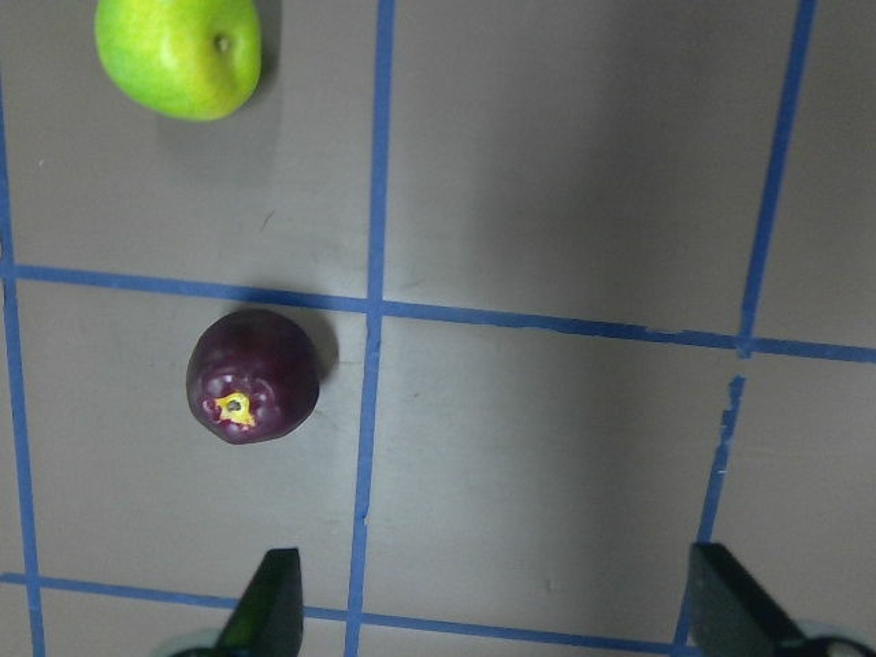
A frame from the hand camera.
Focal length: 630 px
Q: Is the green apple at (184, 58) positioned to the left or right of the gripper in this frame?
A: left
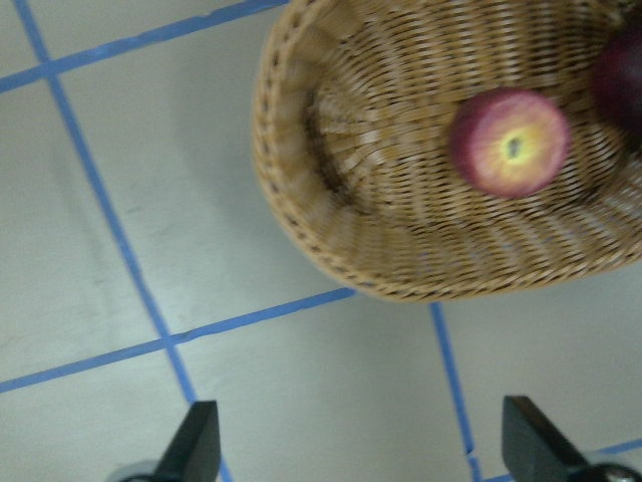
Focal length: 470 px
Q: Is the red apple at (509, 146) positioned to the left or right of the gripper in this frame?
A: right
